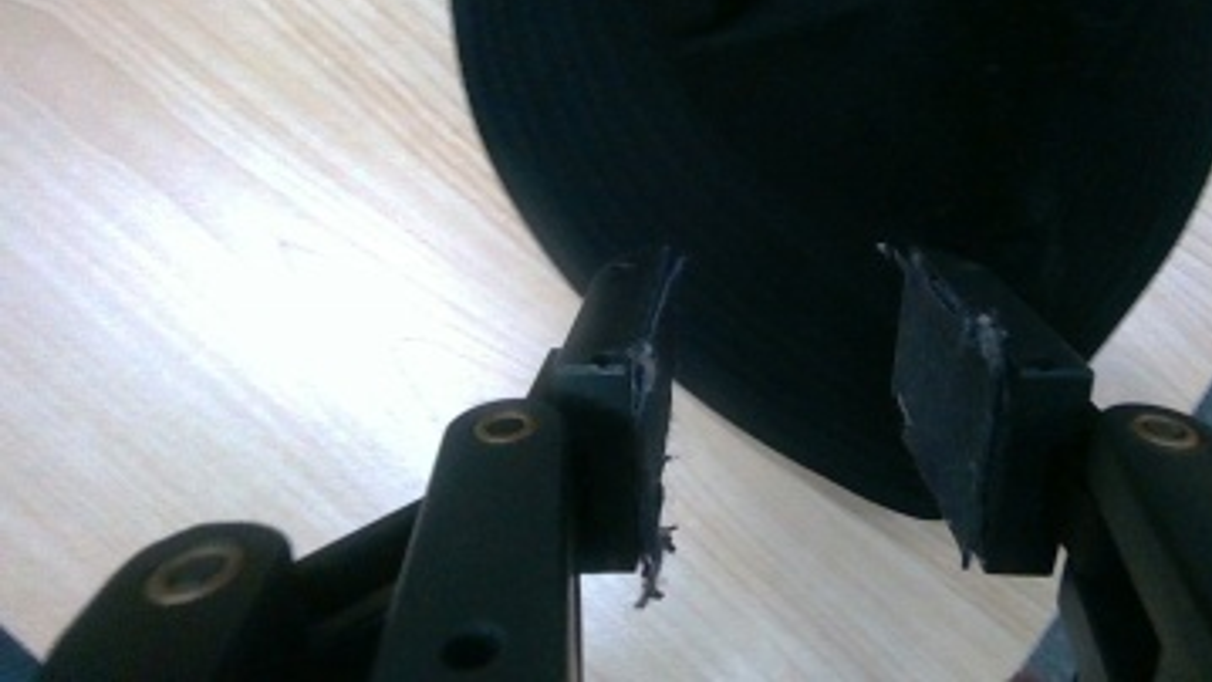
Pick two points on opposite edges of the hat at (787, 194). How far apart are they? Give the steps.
Real size ~ 20.7 cm
Opposite edges: (511, 194), (1196, 194)
Apparent size = 1196 - 511 = 685 px
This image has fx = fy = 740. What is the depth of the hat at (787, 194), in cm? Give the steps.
Distance = focal length * real size / apparent size = 740 * 20.7 / 685 = 22.4 cm
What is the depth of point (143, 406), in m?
0.21
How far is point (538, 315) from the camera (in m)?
0.22
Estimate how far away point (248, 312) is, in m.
0.22
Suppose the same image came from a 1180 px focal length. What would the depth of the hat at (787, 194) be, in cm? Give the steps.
Distance = focal length * real size / apparent size = 1180 * 20.7 / 685 = 35.7 cm
